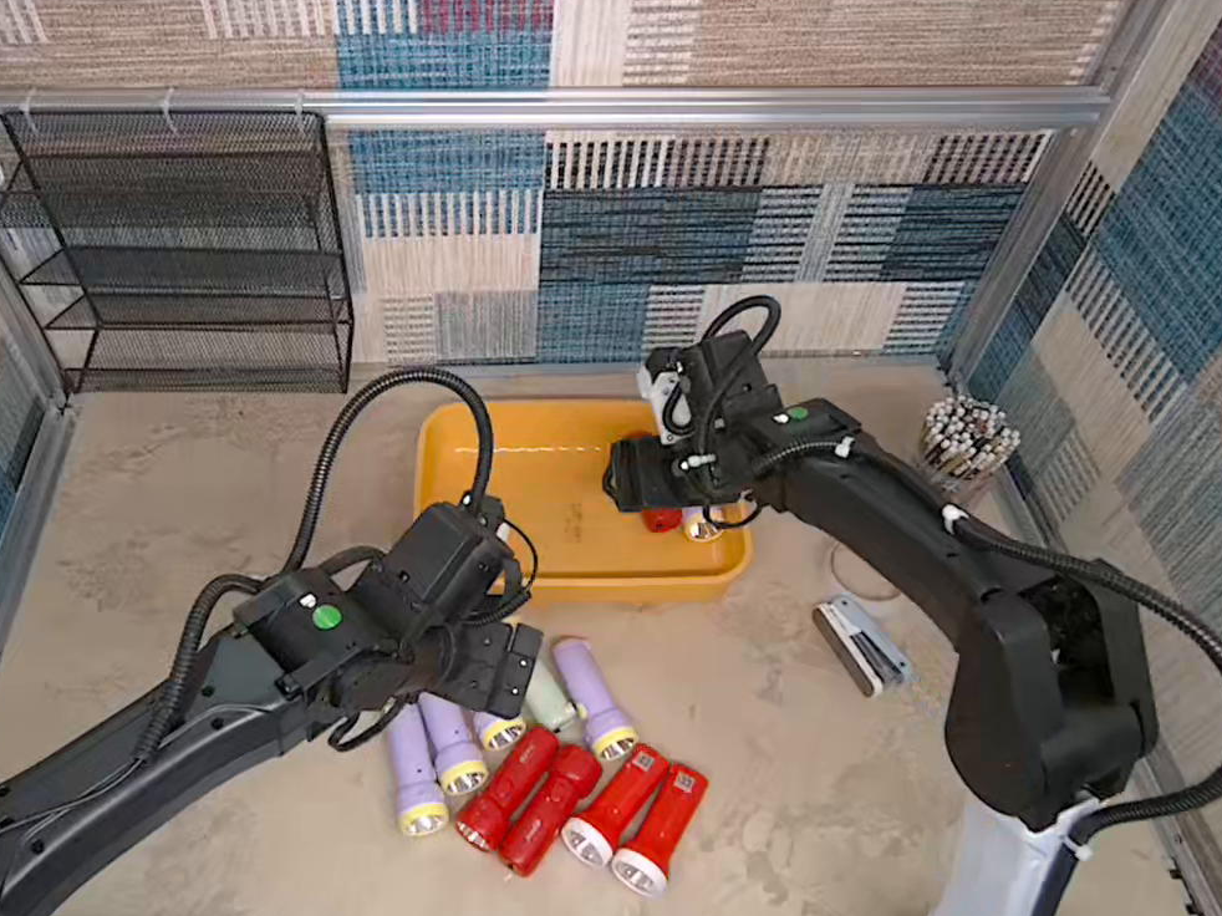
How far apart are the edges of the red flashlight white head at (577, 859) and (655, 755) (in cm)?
11.7
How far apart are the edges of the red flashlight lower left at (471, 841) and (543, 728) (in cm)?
11.9
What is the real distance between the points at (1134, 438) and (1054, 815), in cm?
57.3
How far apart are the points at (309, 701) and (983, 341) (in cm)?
106.2
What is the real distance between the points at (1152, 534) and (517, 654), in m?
0.682
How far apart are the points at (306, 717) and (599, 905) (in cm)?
44.9
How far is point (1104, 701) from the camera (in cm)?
51.9
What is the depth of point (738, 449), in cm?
68.2
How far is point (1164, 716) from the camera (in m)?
0.918
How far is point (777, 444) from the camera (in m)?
0.661
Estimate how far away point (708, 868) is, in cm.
84.0
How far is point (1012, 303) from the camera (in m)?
1.146
